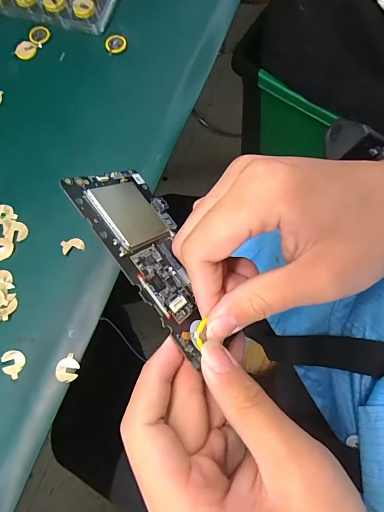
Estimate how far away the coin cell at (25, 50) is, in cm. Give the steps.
Edge pixels: (14, 50), (37, 50)
Real size ≈ 2.2 cm
Size in the image = 37 - 14 = 23 px
Focal length ≈ 340 px
Depth = focal length * real size / size in the image = 340 * 2.2 / 23 = 32.5 cm
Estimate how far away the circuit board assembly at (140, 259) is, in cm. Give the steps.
Edge pixels: (63, 178), (199, 367)
Real size ≈ 13.6 cm
Size in the image = sqrt((199 - 63)^2 + (367 - 178)^2) = 233 px
Depth = focal length * real size / size in the image = 340 * 13.6 / 233 = 19.8 cm
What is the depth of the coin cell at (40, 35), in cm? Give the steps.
Edge pixels: (28, 35), (51, 35)
Real size ≈ 2.3 cm
Size in the image = 51 - 28 = 23 px
Depth = focal length * real size / size in the image = 340 * 2.3 / 23 = 34.0 cm
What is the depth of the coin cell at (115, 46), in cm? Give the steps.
Edge pixels: (104, 44), (127, 44)
Real size ≈ 2.2 cm
Size in the image = 127 - 104 = 23 px
Depth = focal length * real size / size in the image = 340 * 2.2 / 23 = 32.5 cm
